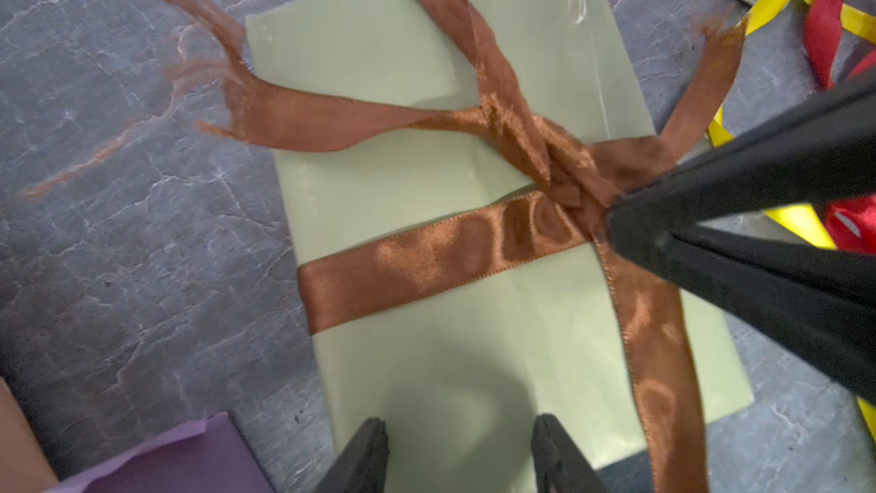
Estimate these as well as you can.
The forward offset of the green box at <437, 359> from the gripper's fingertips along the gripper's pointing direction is 0.011 m.
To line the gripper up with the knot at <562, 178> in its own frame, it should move 0.035 m right and 0.061 m up.
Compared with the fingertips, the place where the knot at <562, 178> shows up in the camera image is higher.
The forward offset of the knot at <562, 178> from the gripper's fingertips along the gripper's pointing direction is 0.041 m.
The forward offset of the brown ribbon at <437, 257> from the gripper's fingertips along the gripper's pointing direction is 0.028 m.
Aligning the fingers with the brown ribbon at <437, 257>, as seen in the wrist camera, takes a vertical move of 0.041 m up.
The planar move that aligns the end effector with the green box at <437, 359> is 0.005 m left and 0.017 m up.
